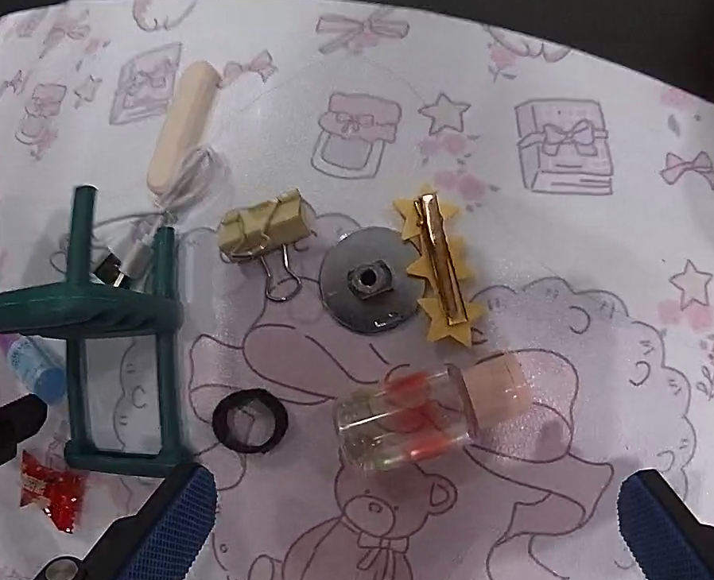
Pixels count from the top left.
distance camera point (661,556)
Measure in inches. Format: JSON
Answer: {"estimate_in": 3.2}
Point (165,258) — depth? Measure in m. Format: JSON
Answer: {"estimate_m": 0.181}
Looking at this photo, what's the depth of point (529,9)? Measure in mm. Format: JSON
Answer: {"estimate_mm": 180}
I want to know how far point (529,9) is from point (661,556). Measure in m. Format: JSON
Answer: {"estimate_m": 0.208}
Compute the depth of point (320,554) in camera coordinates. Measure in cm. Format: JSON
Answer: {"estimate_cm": 16.2}
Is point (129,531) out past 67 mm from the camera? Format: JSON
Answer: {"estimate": true}
